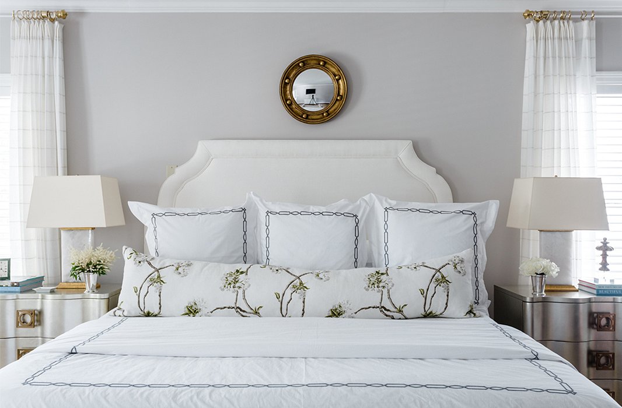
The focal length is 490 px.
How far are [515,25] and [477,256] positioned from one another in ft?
5.23

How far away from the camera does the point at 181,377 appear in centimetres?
150

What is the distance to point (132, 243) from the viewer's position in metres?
3.19

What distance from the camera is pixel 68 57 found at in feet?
10.5

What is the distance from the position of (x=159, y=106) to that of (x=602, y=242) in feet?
9.28

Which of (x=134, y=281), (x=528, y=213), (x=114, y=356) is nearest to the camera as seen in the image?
(x=114, y=356)

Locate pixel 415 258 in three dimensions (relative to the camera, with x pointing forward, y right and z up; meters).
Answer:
(2.49, 0.52, -0.27)

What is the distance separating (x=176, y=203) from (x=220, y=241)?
0.63 m

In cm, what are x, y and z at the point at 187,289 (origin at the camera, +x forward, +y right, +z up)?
(225, -56, -39)

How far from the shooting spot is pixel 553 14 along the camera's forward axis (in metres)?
3.10

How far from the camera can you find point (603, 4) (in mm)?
3113

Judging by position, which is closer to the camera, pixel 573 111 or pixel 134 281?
pixel 134 281

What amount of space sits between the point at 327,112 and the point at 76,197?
1582 mm

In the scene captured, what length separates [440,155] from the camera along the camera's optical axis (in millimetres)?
3164

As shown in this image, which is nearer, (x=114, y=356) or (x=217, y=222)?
(x=114, y=356)

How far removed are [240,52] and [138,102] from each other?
0.73m

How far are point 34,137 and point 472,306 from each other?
2.76m

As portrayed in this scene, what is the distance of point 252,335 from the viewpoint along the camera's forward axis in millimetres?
1857

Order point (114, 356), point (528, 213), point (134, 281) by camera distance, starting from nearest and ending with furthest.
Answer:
point (114, 356) → point (134, 281) → point (528, 213)

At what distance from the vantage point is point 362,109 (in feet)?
10.4

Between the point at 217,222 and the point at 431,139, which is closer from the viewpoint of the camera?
the point at 217,222

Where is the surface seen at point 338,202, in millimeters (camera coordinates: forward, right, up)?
(2770, 152, 8)

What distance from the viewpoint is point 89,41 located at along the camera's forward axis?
10.5 feet
